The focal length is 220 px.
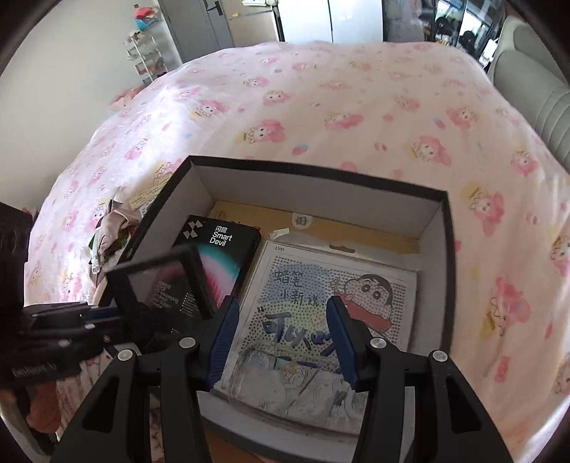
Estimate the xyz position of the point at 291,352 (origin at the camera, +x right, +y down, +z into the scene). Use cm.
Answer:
(0.9, 10.0, 18.3)

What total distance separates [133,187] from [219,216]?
0.271 meters

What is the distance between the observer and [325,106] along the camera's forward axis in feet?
1.355

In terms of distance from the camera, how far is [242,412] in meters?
0.158

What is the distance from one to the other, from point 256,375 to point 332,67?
31.48 inches

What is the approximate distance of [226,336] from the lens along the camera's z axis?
89 millimetres

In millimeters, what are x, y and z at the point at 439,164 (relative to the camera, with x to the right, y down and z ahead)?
(266, -132, 283)

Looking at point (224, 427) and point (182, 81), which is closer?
point (224, 427)

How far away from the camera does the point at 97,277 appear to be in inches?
11.68

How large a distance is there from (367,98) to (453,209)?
0.338m

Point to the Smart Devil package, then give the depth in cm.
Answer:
[214,256], 23.9 cm

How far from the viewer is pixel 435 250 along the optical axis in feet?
0.563

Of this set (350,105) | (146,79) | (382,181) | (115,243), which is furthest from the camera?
(146,79)

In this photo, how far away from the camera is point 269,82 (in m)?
0.515

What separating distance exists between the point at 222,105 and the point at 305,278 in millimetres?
486

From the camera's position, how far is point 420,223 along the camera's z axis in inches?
8.08

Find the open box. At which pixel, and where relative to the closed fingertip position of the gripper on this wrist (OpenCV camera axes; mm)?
(441, 270), offset (136, -12, 22)

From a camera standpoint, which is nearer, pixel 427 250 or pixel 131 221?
pixel 427 250

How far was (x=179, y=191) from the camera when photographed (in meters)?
0.244
